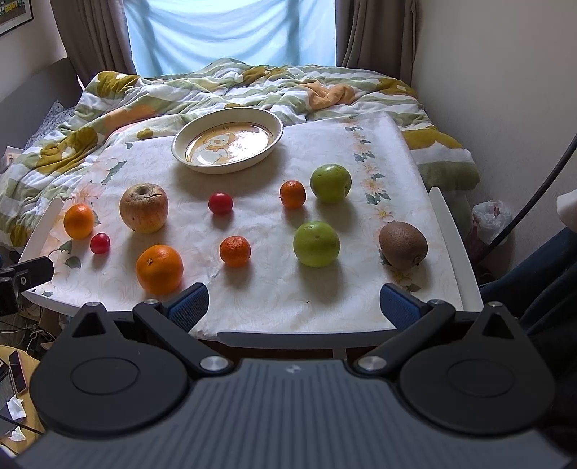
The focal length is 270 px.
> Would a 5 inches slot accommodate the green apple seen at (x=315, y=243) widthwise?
yes
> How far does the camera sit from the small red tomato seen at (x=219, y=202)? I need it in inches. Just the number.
13.4
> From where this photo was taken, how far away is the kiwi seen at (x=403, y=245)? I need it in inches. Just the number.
10.8
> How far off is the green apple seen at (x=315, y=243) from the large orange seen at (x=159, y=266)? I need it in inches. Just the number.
6.5
